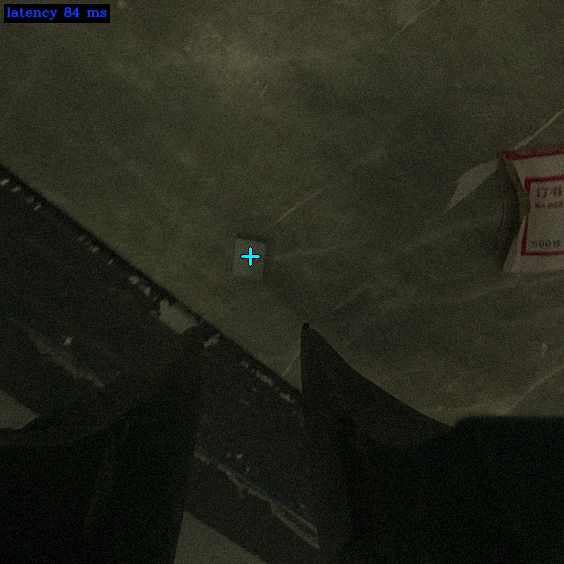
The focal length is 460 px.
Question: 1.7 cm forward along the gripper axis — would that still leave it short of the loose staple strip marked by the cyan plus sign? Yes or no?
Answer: Yes.

